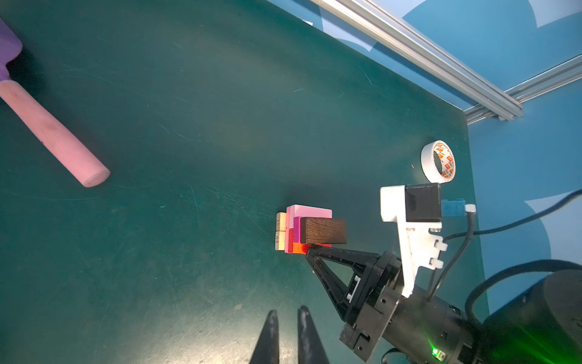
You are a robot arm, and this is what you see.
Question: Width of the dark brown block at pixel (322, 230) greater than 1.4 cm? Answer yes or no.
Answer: yes

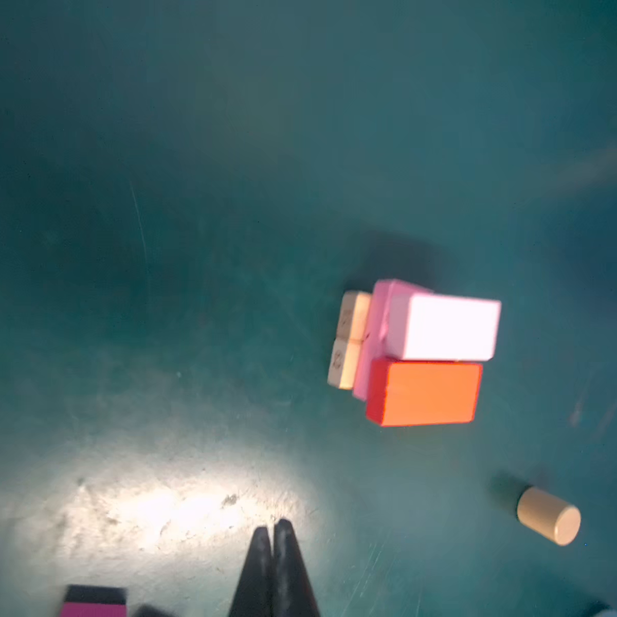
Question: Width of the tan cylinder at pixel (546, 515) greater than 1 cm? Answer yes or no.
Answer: yes

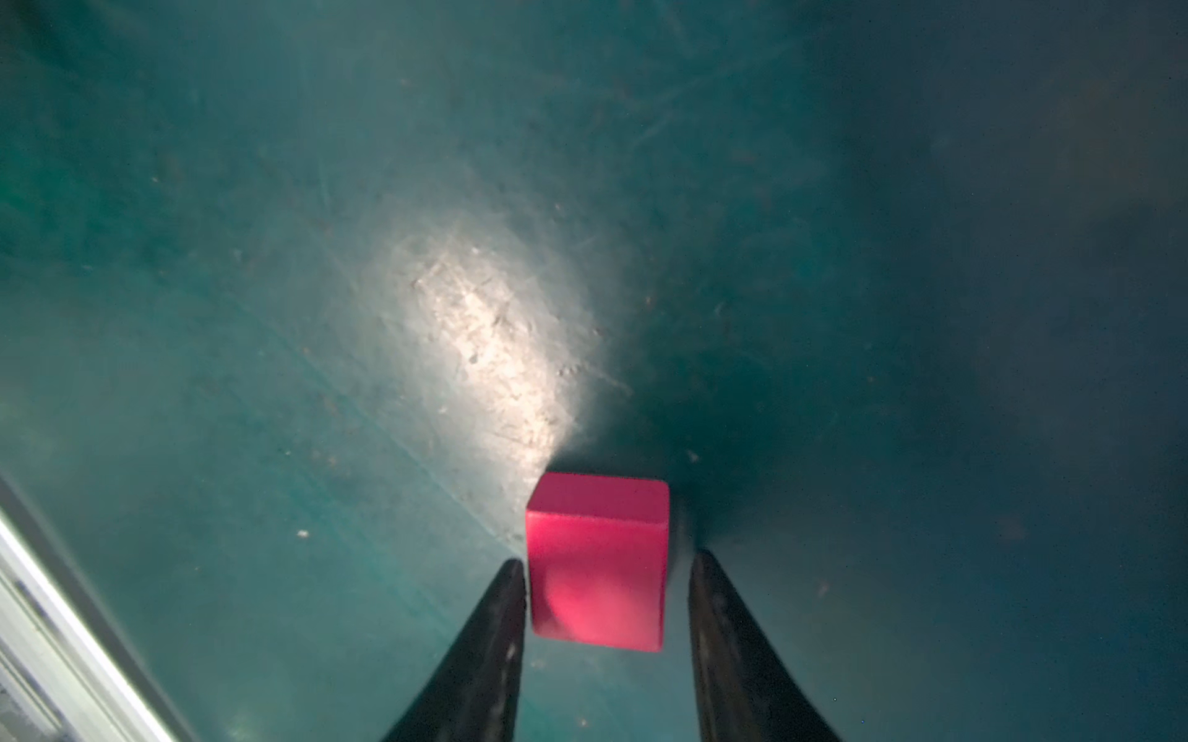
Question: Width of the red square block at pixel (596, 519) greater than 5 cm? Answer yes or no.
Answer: no

